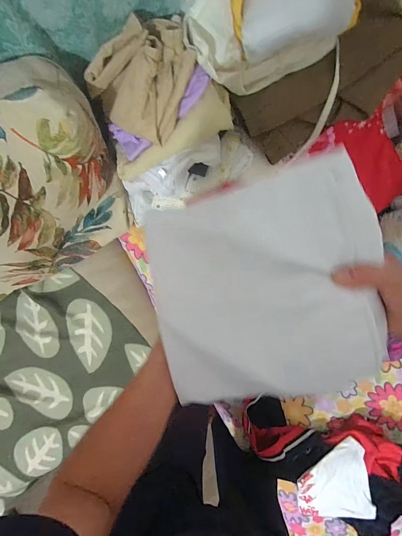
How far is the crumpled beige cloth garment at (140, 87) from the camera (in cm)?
49.2
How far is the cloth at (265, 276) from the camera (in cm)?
28.8
